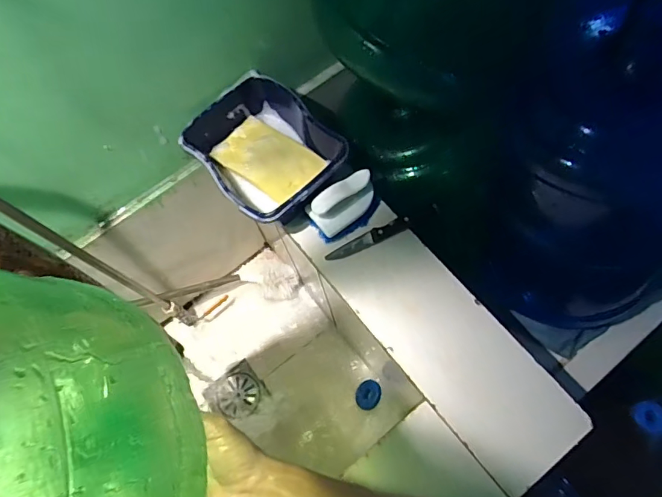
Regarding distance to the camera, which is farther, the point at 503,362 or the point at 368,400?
the point at 368,400

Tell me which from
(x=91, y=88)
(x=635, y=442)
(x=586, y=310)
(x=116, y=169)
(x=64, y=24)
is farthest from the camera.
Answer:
(x=635, y=442)

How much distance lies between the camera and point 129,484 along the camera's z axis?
0.701 ft

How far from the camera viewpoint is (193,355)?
97.4 centimetres

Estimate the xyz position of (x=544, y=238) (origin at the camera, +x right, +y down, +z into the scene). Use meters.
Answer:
(0.289, -0.014, 0.627)

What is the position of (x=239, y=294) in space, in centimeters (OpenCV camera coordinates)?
(-20.4, 10.2, 103.2)

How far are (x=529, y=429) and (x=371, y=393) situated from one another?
0.382 metres

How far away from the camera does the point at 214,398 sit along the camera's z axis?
947 mm

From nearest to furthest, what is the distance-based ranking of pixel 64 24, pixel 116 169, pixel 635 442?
1. pixel 64 24
2. pixel 116 169
3. pixel 635 442

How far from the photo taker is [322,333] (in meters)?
0.969

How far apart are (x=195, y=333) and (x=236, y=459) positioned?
629 millimetres

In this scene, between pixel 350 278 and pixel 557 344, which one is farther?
pixel 557 344

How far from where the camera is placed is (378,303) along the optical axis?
61.4 centimetres

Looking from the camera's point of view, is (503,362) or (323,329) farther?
(323,329)

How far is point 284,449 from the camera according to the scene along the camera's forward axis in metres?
0.896

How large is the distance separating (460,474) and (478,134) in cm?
44.1

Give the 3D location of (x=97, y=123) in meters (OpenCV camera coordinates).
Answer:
(-0.290, -0.155, 0.574)

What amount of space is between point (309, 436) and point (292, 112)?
60.9 centimetres

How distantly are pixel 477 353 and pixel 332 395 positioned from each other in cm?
41.9

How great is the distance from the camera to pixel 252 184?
2.152 ft

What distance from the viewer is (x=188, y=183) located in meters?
0.737

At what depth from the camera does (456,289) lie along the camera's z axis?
0.610 meters

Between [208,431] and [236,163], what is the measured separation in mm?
383
